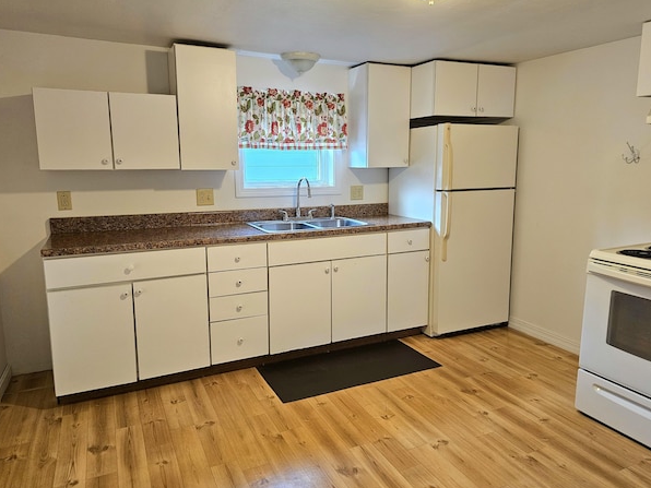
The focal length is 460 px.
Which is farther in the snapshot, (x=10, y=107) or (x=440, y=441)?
(x=10, y=107)

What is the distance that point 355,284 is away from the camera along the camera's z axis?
3.22 m

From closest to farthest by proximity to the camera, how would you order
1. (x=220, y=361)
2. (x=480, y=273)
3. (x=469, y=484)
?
(x=469, y=484) < (x=220, y=361) < (x=480, y=273)

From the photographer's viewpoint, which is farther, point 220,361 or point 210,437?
point 220,361

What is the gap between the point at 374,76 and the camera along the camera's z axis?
11.1 feet

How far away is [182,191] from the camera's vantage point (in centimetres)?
315

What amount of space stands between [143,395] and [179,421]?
395 millimetres

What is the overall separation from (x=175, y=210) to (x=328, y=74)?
1526mm

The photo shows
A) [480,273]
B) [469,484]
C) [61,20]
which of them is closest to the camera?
[469,484]

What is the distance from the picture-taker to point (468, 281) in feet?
11.5

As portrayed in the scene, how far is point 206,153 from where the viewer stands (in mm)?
2899

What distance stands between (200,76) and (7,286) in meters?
1.72

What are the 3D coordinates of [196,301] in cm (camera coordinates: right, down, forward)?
(-76, 34, 273)

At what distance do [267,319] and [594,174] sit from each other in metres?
2.32

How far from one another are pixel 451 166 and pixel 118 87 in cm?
224

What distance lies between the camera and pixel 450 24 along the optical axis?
2471 millimetres

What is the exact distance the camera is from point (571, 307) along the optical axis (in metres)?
3.24

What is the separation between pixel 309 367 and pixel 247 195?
128cm

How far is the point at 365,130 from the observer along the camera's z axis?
11.3ft

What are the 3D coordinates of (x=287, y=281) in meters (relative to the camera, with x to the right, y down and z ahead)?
(-0.24, 0.24, 2.99)

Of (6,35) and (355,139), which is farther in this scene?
(355,139)

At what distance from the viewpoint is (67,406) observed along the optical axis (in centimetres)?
255

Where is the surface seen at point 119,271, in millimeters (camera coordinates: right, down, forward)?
(-1113, 147, 2512)
